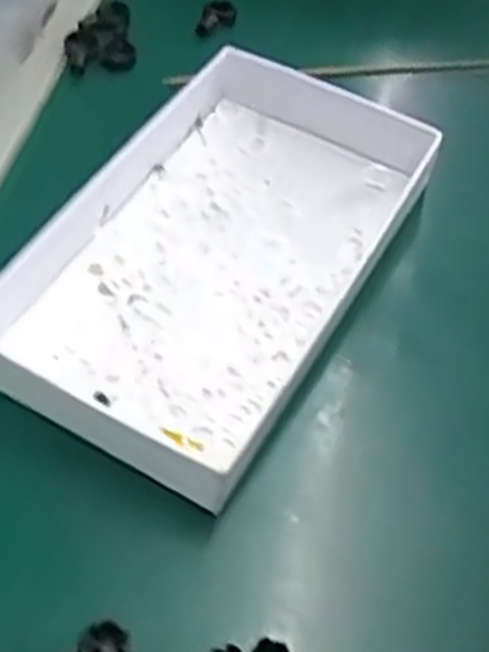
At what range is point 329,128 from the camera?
395 millimetres

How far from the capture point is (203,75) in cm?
40.1

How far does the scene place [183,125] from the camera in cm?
39.6

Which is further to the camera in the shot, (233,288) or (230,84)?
(230,84)

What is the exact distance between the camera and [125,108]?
0.426 m

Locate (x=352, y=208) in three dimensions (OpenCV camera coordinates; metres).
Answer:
(0.043, -0.047, 0.380)

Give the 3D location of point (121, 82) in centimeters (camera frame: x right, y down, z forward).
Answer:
(-5.6, -11.0, 42.2)

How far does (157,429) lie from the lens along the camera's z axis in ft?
1.014

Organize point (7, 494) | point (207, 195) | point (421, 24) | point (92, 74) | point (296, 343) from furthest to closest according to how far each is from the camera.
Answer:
1. point (421, 24)
2. point (92, 74)
3. point (207, 195)
4. point (296, 343)
5. point (7, 494)

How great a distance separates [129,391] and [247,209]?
9.6 cm

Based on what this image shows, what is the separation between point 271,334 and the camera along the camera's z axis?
33.4cm

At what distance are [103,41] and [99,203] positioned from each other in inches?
4.22

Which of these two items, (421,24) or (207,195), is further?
(421,24)

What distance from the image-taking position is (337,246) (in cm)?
36.5

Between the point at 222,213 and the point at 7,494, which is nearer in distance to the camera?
the point at 7,494

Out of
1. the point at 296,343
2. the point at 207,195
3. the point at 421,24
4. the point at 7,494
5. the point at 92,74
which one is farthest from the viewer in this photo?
the point at 421,24

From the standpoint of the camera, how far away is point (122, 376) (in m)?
0.317

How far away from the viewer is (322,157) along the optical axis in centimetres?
39.7

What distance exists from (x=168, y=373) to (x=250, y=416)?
3.0cm

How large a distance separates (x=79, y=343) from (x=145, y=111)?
148 mm

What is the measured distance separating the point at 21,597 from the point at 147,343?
9.0 cm

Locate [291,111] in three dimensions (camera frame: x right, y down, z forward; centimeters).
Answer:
(2.0, -9.1, 39.8)

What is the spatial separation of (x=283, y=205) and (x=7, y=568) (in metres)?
0.171
